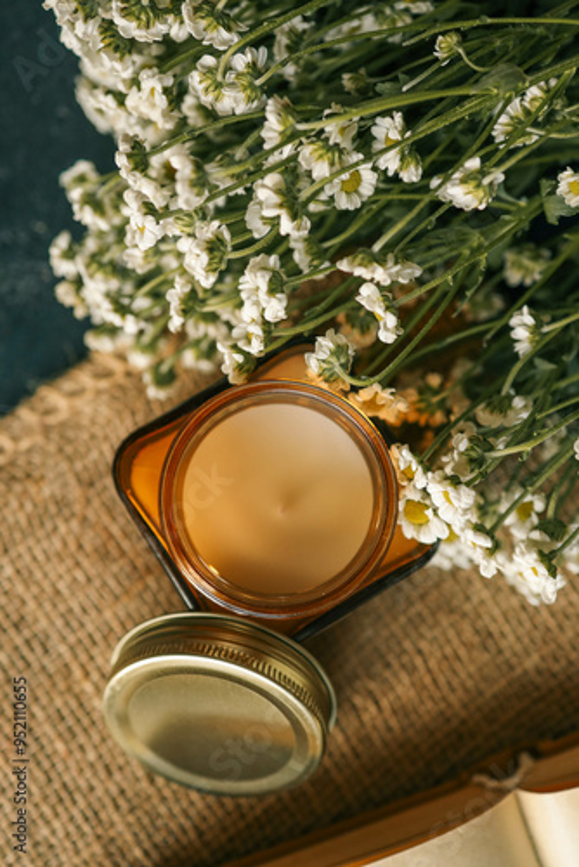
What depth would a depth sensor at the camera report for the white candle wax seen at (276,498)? About 0.388 meters.
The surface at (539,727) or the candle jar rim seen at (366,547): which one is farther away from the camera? The surface at (539,727).
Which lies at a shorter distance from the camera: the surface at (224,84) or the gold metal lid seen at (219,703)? The surface at (224,84).
